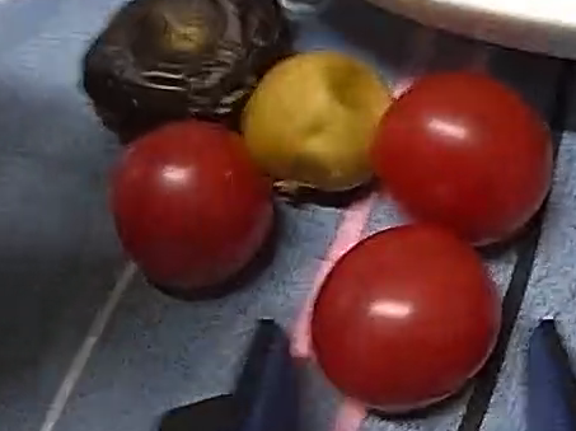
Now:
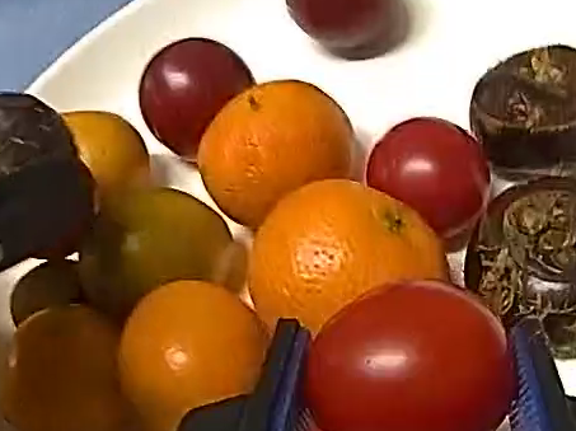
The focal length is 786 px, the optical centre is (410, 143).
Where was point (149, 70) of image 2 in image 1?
out of view
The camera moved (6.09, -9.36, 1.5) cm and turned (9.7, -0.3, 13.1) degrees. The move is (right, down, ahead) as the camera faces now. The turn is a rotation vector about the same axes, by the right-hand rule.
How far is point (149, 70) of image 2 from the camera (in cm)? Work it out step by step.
Match in image 1: out of view, so can't triangulate
Estimated depth ≈ 23.8 cm
